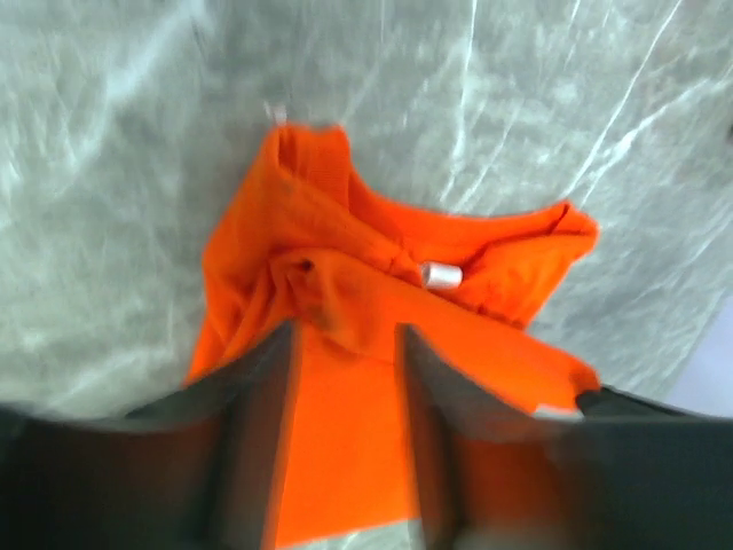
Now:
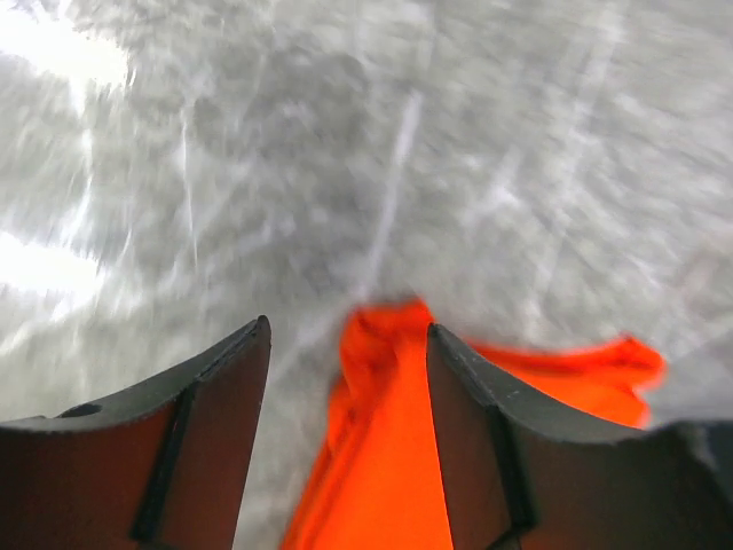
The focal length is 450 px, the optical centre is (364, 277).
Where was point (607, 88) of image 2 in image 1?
out of view
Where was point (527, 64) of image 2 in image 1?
out of view
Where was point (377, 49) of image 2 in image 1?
out of view
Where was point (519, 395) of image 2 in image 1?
on the gripper
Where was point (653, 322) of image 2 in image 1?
[617, 79]
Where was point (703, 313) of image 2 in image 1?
[673, 69]
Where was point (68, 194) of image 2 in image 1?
out of view
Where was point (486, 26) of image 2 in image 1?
out of view
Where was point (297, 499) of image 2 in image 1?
[185, 345]
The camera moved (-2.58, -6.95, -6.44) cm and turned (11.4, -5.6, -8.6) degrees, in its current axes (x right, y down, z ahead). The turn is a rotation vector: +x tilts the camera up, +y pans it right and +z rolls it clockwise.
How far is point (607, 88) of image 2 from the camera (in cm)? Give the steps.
Same point in image 1: out of view, so can't triangulate
Estimated depth ≈ 22.9 cm
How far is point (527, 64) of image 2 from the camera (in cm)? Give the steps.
Same point in image 1: out of view, so can't triangulate
Estimated depth ≈ 20.8 cm
